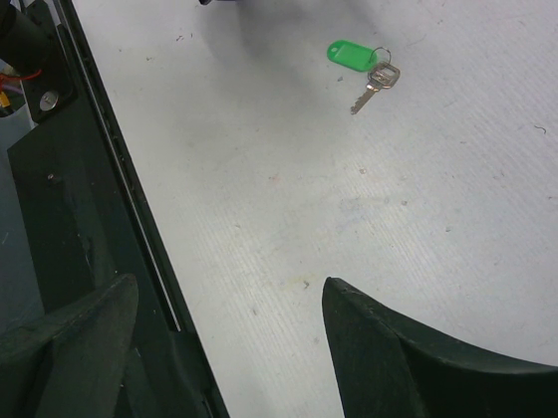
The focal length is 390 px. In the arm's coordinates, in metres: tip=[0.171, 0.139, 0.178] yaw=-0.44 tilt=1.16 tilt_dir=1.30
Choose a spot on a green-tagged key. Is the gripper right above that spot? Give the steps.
Green-tagged key: at (351, 55)
Where the gripper would land: (316, 316)
Error right in the picture: about 0.044 m
Error up in the picture: about 0.233 m
Picture right, in the arm's axes = (cos(yaw), sin(yaw)) = (cos(-0.44), sin(-0.44)) = (0.905, -0.426)
Picture up, in the arm's axes = (-sin(yaw), cos(yaw)) = (0.426, 0.905)
Move = error right * picture right + error up * picture up = 0.044 * (0.905, -0.426) + 0.233 * (0.426, 0.905) = (0.139, 0.192) m
Goal = tip + move = (0.171, 0.139) + (0.139, 0.192) = (0.310, 0.331) m
Distance to move = sqrt(0.139^2 + 0.192^2) = 0.237 m
Lined up (within 0.02 m)? 0.237 >= 0.02, so no
